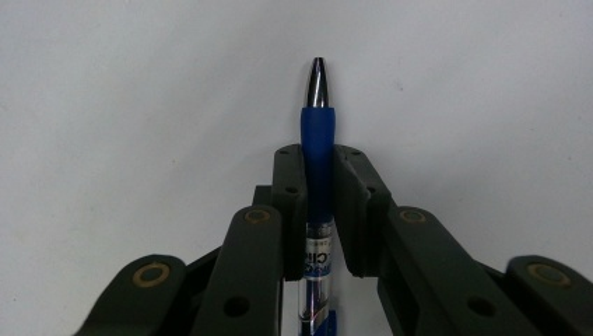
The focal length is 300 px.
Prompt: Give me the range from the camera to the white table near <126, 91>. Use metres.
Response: Roughly 0.119 metres.

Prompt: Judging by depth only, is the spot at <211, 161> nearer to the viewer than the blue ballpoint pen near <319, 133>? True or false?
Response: false

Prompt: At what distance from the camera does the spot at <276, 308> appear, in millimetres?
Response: Approximately 49 millimetres.

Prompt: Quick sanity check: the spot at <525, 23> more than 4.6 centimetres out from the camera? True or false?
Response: true

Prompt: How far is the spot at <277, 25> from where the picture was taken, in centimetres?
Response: Estimated at 10.5 centimetres.

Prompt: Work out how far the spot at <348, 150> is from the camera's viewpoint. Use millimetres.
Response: Somewhere near 94 millimetres.

